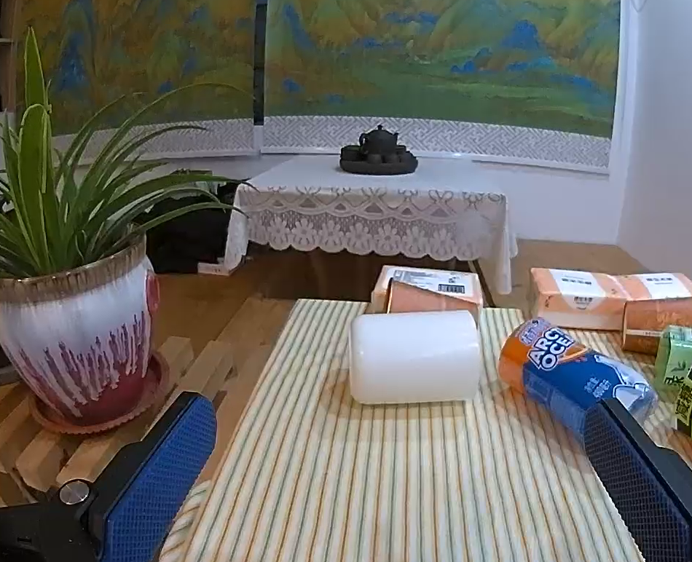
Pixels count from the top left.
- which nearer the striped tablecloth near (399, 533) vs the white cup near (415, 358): the striped tablecloth
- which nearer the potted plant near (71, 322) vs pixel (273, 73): the potted plant near (71, 322)
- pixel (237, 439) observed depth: 32 centimeters
